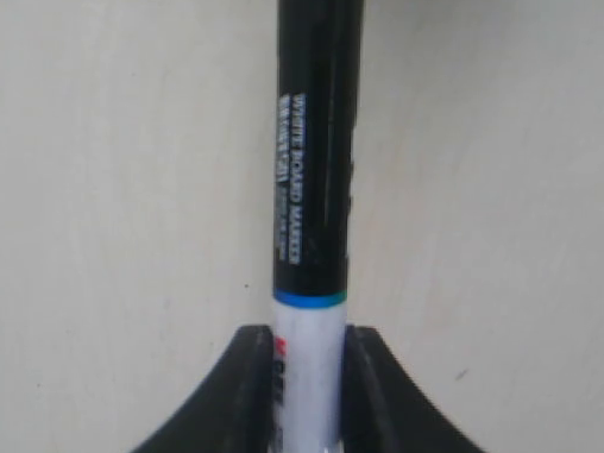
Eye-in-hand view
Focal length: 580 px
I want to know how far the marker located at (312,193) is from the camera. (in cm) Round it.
9

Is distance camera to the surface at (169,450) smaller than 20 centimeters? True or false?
True.

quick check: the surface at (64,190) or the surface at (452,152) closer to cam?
surface at (452,152)

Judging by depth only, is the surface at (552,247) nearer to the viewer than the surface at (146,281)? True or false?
True.

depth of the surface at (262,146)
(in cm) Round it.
15

